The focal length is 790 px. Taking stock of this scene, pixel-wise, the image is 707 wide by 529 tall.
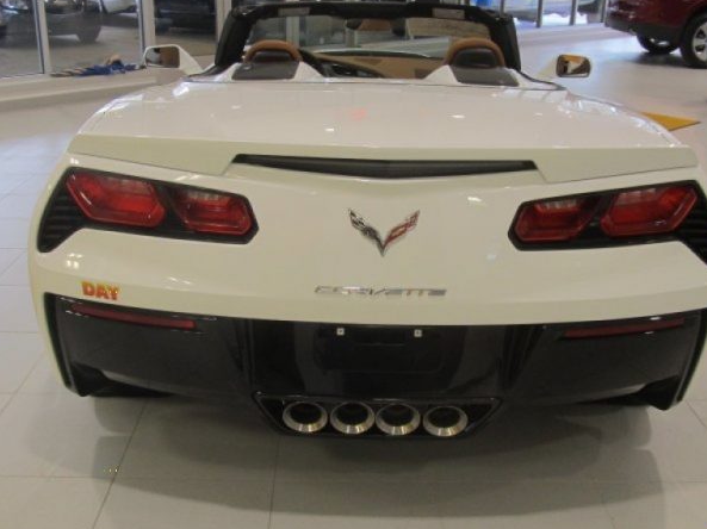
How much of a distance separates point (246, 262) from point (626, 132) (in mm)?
868

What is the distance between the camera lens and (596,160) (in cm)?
158

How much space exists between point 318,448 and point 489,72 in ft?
4.11

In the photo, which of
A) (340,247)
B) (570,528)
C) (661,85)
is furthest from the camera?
(661,85)

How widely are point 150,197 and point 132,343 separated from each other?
300mm

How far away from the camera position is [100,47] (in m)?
9.64

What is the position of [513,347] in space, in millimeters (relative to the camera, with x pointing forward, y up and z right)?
(1551, -162, 313)

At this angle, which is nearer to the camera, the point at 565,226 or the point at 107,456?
the point at 565,226

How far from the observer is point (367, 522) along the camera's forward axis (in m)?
1.77

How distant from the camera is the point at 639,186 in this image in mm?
1590

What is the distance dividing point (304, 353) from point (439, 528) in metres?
0.54

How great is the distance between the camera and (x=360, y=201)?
151cm

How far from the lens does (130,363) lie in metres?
1.64

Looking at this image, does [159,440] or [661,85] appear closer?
[159,440]

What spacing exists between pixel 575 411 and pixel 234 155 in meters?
1.23

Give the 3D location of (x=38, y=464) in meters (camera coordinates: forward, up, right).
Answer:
(1.94, -0.49, -0.77)

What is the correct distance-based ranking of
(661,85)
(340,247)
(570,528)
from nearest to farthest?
(340,247), (570,528), (661,85)

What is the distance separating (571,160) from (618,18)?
9236 mm

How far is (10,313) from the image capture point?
2.78m

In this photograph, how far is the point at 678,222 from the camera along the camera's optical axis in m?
1.64

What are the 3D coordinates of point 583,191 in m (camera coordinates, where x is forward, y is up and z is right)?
(1.56, 0.15, 0.46)

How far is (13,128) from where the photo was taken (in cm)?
613

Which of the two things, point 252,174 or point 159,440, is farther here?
point 159,440
